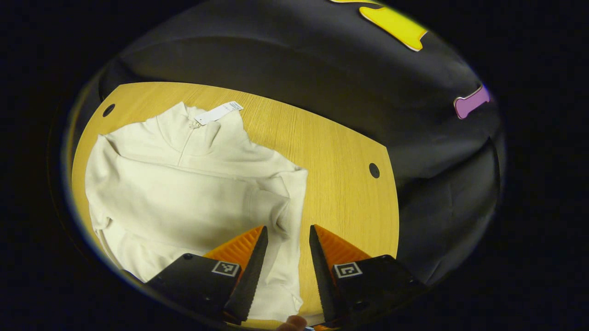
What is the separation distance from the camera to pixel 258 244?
11.4 centimetres

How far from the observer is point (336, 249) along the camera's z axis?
0.094 metres

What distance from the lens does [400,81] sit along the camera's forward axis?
0.181 m

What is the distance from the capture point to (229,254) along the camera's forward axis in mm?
89

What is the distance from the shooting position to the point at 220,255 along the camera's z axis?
0.278 ft

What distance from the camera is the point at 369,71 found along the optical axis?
186 millimetres

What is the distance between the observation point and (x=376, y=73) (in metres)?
0.185

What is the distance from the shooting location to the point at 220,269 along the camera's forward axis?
0.062 meters
